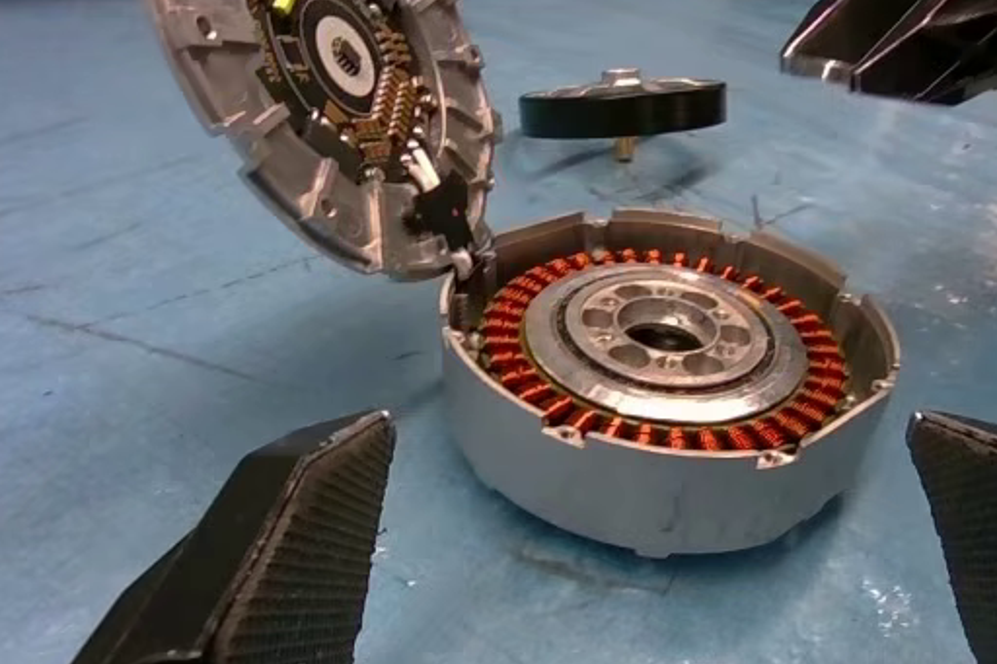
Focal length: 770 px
the round motor housing at [668, 382] measured width: 8.2 cm
Euclidean distance the lid at [318, 45] to the round motor housing at [668, 382]: 9.2 cm
